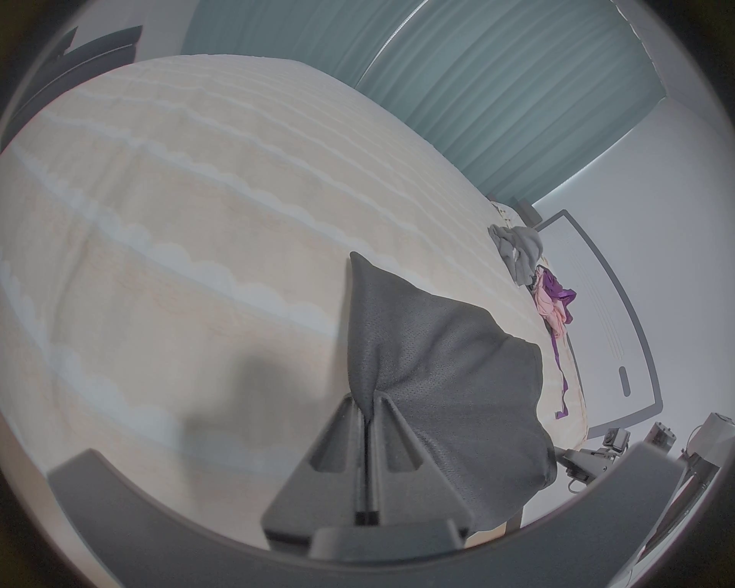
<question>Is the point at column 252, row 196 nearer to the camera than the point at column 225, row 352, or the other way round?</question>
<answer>The point at column 225, row 352.</answer>
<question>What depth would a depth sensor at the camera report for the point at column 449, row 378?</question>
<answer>13.3 centimetres.</answer>
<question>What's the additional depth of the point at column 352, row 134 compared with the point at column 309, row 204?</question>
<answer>14.2 centimetres.</answer>
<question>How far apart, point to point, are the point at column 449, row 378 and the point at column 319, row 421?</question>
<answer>9.5 centimetres.</answer>
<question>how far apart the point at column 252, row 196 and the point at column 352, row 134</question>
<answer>28.1 centimetres.</answer>
